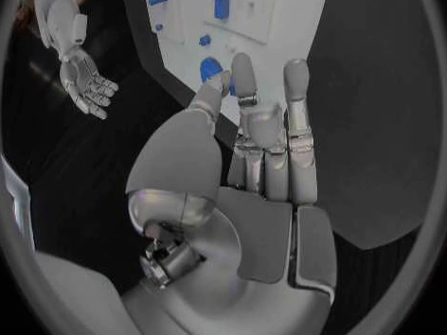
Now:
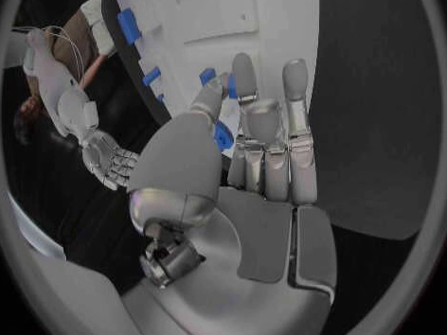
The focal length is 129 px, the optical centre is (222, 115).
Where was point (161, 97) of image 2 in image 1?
[159, 27]
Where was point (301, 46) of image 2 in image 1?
[312, 1]
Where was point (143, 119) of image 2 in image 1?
[127, 63]
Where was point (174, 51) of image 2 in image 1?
out of view
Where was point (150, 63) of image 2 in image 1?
out of view
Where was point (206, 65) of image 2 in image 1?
out of view
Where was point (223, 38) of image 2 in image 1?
out of view
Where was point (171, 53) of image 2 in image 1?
out of view
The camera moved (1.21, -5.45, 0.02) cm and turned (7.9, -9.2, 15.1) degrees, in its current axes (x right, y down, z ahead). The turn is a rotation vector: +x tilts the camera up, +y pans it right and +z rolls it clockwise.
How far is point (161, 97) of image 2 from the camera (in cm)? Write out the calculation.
Same point in image 1: (159, 27)
Lens distortion: too large to triangulate
Depth ≈ 29.6 cm
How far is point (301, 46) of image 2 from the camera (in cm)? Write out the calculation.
Same point in image 1: (312, 1)
Lens distortion: too large to triangulate
Depth ≈ 8.8 cm
